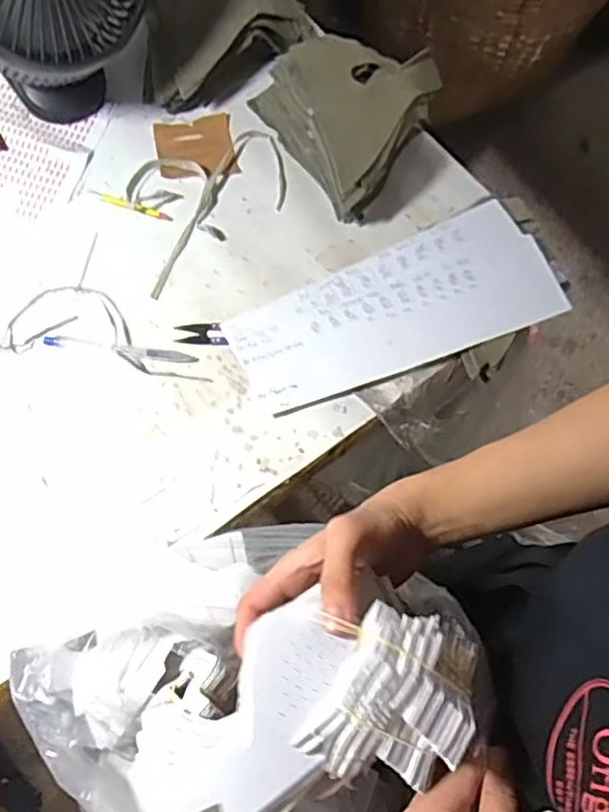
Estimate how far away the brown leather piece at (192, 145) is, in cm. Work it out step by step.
Edge pixels: (154, 145), (232, 145)
Real size ≈ 8.4 cm
Size in the image = 232 - 154 = 78 px
Focal length ≈ 640 px
Distance from the camera = focal length * real size / size in the image = 640 * 8.4 / 78 = 68.9 cm
